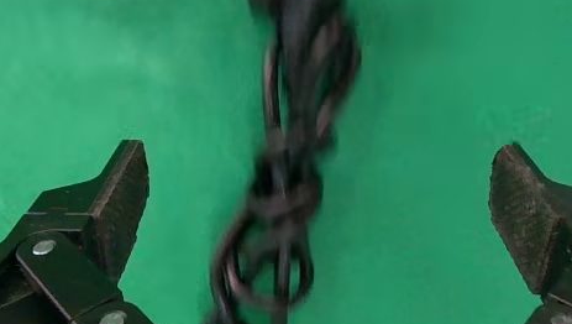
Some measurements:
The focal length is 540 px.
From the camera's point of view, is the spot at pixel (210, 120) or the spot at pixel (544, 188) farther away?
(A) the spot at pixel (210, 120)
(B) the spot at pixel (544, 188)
A
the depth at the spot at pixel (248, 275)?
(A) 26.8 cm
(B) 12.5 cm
A
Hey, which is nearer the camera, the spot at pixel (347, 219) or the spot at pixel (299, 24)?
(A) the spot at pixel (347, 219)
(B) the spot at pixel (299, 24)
B
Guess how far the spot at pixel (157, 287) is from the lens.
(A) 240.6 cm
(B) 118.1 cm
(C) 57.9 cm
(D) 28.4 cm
D
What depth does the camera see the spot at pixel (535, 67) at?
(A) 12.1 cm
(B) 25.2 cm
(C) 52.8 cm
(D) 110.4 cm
B
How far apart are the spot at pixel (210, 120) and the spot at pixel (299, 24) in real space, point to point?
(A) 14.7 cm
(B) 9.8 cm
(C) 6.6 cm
C
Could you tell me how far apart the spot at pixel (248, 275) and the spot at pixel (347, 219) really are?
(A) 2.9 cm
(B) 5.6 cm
B
